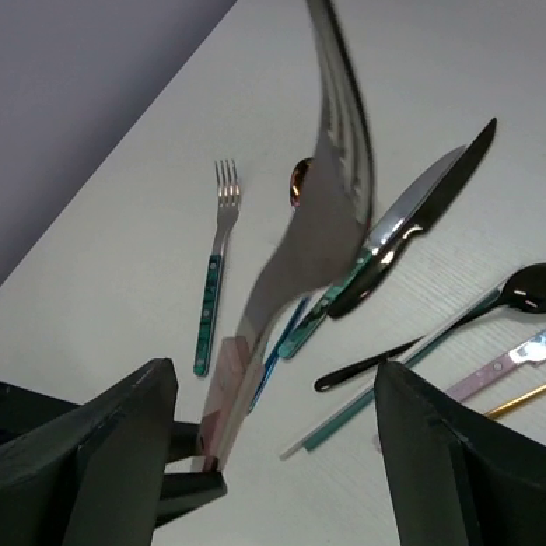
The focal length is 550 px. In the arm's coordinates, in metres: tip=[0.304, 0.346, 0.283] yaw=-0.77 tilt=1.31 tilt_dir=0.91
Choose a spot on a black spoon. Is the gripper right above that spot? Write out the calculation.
Black spoon: at (539, 289)
Where the gripper would land: (437, 478)
Offset right in the image ≈ 0.087 m
Offset up in the image ≈ 0.122 m
Image right, in the arm's axes = (cos(yaw), sin(yaw)) = (cos(-0.77), sin(-0.77)) = (0.718, -0.696)
Image up, in the arm's axes = (-sin(yaw), cos(yaw)) = (0.696, 0.718)
Move = offset right × image right + offset up × image up = 0.087 × (0.718, -0.696) + 0.122 × (0.696, 0.718) = (0.147, 0.027) m
New position = tip + move = (0.304, 0.346) + (0.147, 0.027) = (0.451, 0.373) m
Distance to move = √(0.147² + 0.027²) = 0.149 m
Lined up (within 0.02 m)? 0.149 ≥ 0.02, so no
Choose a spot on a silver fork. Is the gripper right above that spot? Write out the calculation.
Silver fork: at (226, 170)
Where the gripper would land: (437, 478)
Offset right in the image ≈ -0.172 m
Offset up in the image ≈ 0.307 m
Image right, in the arm's axes = (cos(yaw), sin(yaw)) = (cos(-0.77), sin(-0.77)) = (0.718, -0.696)
Image up, in the arm's axes = (-sin(yaw), cos(yaw)) = (0.696, 0.718)
Move = offset right × image right + offset up × image up = -0.172 × (0.718, -0.696) + 0.307 × (0.696, 0.718) = (0.090, 0.340) m
New position = tip + move = (0.304, 0.346) + (0.090, 0.340) = (0.394, 0.686) m
Distance to move = √(0.090² + 0.340²) = 0.352 m
Lined up (within 0.02 m)? 0.352 ≥ 0.02, so no
